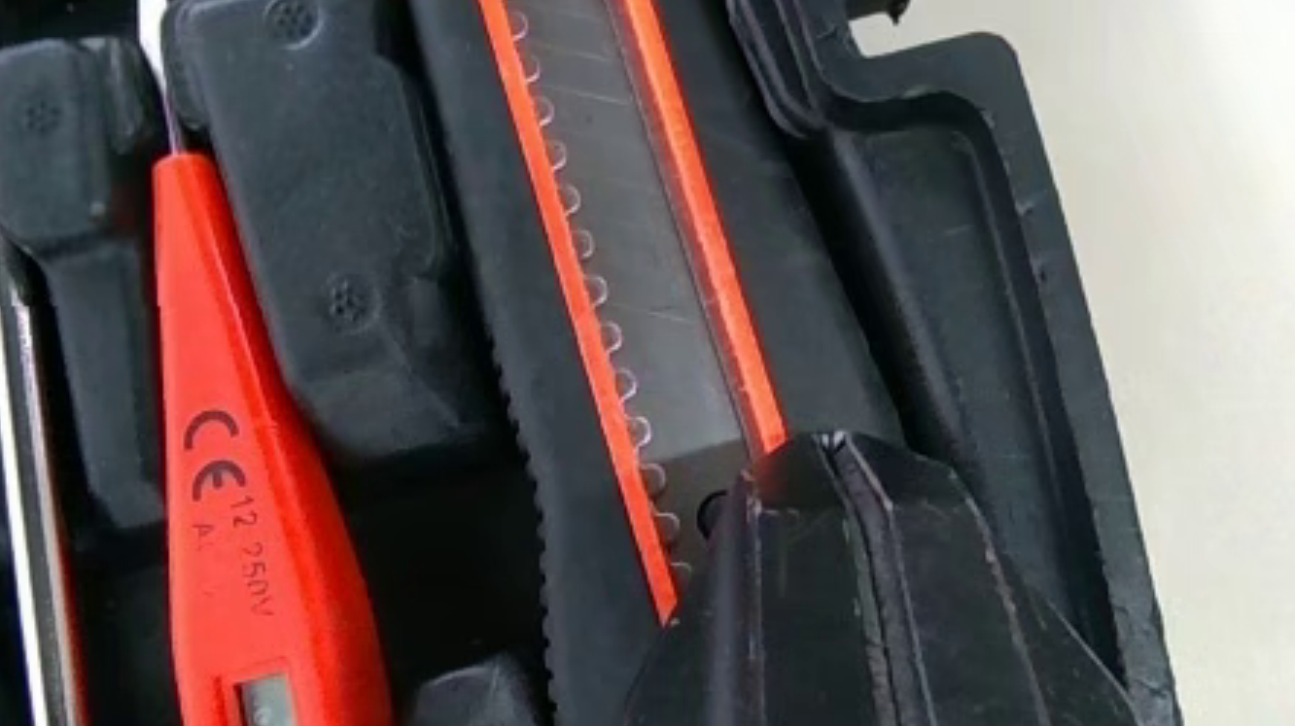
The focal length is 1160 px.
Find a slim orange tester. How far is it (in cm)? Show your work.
Location: (249, 590)
Edges: (172, 650), (370, 617)
Size in pixels = sqrt((370 - 172)^2 + (650 - 617)^2) = 201 px
Actual size ≈ 1.6 cm
Depth = focal length * actual size / size in pixels = 1160 * 1.6 / 201 = 9.2 cm
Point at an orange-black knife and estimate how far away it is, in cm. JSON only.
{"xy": [611, 208], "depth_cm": 10.2}
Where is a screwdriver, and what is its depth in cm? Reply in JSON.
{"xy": [13, 444], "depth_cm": 10.8}
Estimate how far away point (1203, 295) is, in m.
0.121
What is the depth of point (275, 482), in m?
0.101
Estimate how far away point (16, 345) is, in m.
0.110
